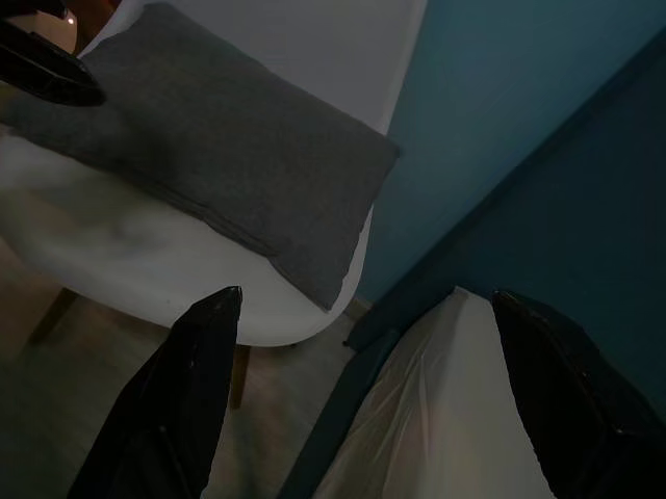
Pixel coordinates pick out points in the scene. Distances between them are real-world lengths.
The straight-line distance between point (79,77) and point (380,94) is 46.7 centimeters.
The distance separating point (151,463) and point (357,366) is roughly 85.6 centimeters.
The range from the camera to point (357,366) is 88.7 centimeters.
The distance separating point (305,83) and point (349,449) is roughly 52.9 centimeters.
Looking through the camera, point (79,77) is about 21.7 centimeters away.
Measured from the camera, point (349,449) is 57.9 centimeters away.
